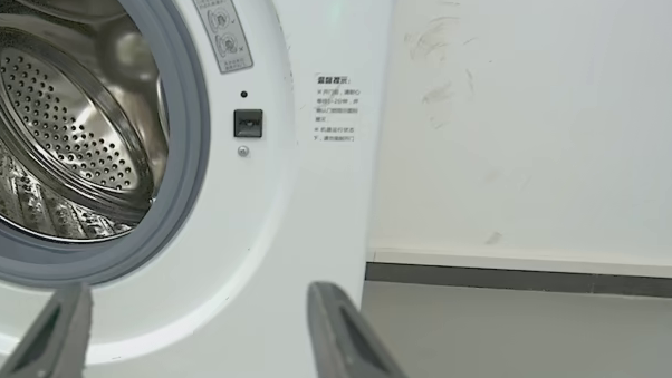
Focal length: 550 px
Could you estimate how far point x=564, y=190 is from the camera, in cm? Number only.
110.0
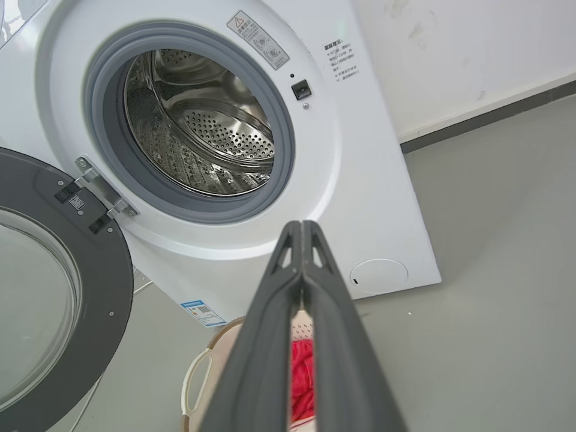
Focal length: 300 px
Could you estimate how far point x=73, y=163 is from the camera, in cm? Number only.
54.3
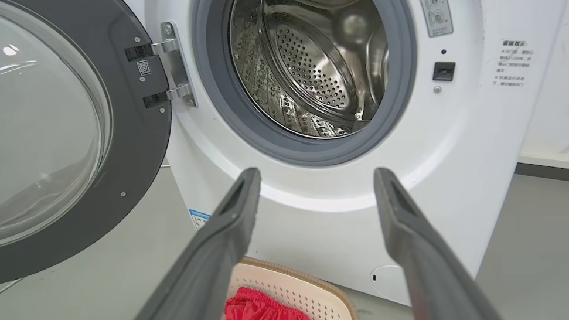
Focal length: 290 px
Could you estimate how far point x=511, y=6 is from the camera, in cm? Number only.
25.2
